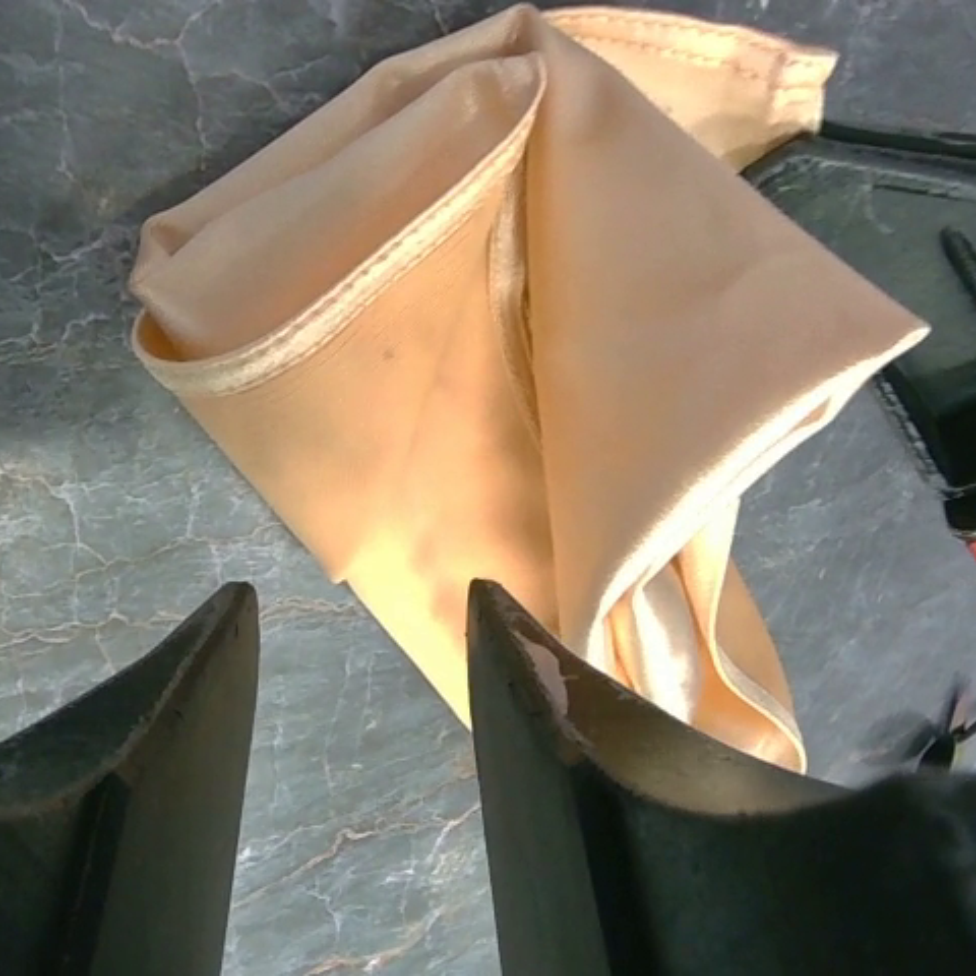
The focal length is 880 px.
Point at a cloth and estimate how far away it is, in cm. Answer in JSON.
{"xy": [497, 330], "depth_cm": 17.9}
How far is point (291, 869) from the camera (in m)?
0.26
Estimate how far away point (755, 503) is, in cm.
30.3
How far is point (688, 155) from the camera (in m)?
0.14
